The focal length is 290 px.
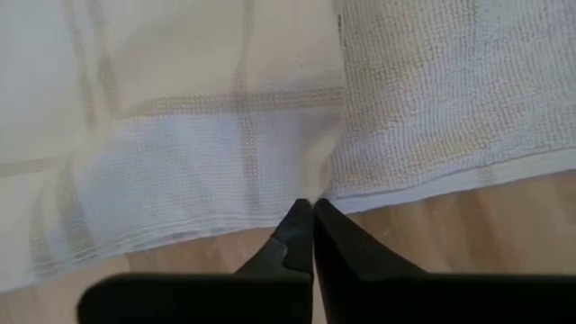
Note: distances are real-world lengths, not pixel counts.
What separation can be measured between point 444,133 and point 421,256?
52 millimetres

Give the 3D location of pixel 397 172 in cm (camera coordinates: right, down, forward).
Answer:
(4.5, 0.4, 11.8)

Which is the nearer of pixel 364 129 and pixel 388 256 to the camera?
pixel 388 256

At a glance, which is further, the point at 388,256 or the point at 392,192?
the point at 392,192

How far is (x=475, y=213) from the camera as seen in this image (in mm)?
119

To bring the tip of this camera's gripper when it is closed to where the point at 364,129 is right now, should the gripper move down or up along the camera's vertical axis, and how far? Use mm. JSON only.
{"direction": "up", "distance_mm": 32}

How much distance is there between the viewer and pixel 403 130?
0.116 meters

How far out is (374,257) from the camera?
6.3cm

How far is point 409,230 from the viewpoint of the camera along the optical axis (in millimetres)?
123

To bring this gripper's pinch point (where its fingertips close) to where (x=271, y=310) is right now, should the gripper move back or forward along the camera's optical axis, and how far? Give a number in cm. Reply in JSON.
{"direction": "back", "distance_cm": 7.3}

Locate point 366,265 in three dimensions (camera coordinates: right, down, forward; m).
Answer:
(0.017, 0.021, 0.060)

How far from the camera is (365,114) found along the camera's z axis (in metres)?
0.118

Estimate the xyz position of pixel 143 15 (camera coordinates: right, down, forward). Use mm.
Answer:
(-63, -65, 129)

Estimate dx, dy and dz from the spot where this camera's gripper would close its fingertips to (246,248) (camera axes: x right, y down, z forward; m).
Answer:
(-0.029, 0.021, 0.025)

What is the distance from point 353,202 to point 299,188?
23 mm

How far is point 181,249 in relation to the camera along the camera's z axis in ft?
0.455

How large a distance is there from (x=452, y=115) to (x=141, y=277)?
0.119 meters

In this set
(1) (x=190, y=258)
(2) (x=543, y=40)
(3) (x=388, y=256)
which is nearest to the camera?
(3) (x=388, y=256)

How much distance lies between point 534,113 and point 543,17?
0.035 m

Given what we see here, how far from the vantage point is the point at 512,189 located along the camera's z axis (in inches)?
4.56

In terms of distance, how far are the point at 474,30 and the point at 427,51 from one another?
0.061ft

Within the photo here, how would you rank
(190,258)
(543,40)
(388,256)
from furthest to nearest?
(190,258) → (543,40) → (388,256)

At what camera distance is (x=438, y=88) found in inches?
4.47

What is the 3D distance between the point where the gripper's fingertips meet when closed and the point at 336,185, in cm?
1.9

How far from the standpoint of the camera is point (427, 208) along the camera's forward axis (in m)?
0.121
